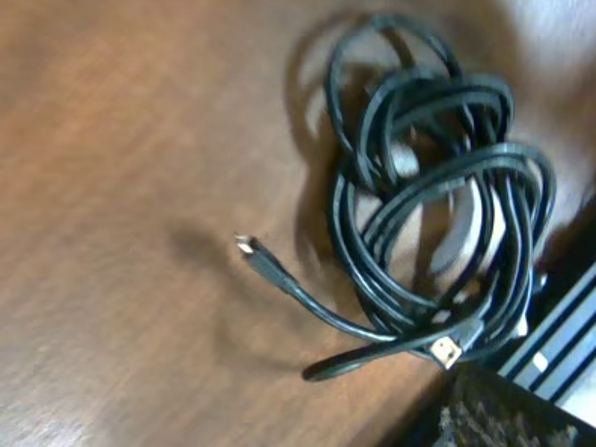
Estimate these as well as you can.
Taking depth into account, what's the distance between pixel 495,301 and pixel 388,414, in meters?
0.091
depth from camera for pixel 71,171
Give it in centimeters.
19.0
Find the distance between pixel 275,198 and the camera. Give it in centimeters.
23.2
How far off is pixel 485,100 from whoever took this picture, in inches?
9.2
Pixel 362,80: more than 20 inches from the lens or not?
no
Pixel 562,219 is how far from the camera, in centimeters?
30.7
